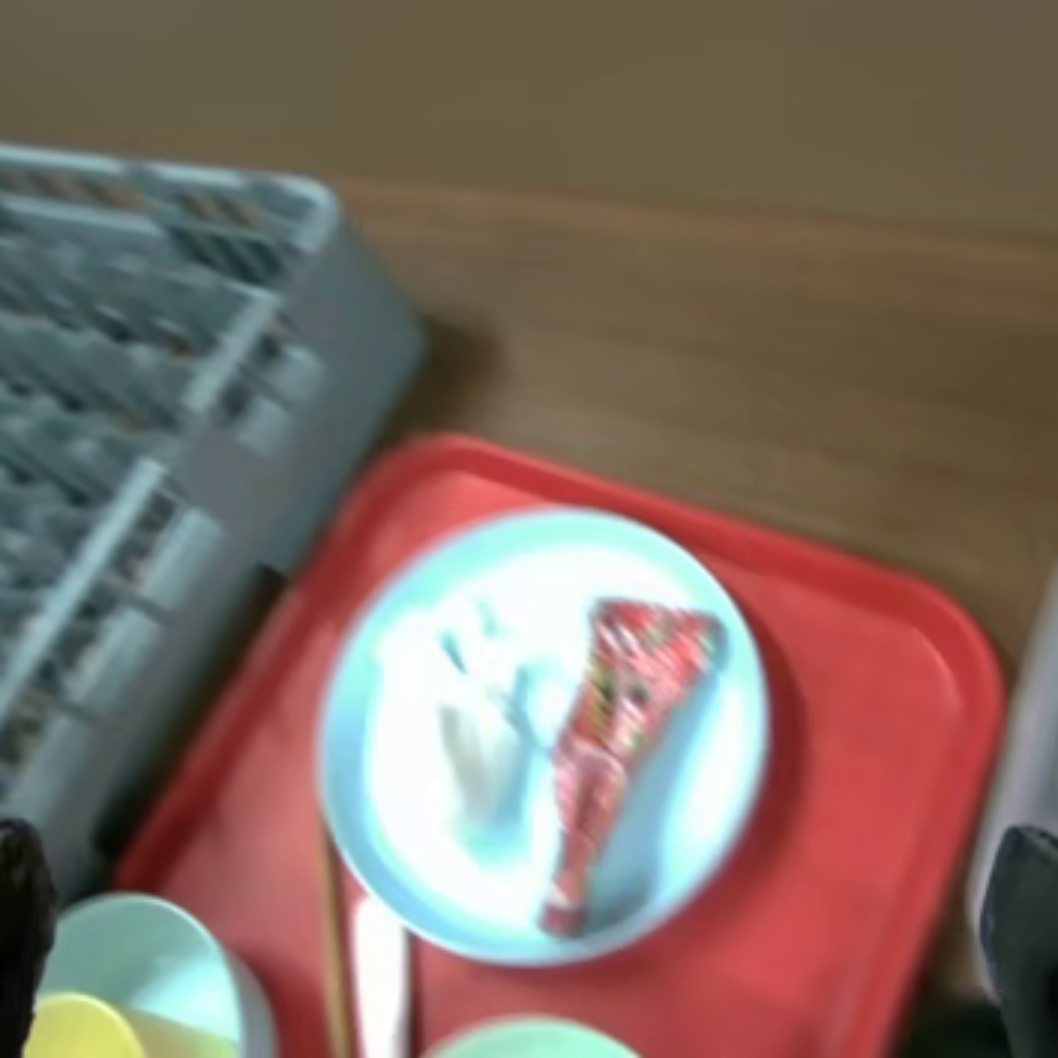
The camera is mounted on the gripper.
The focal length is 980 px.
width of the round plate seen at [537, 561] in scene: 18cm
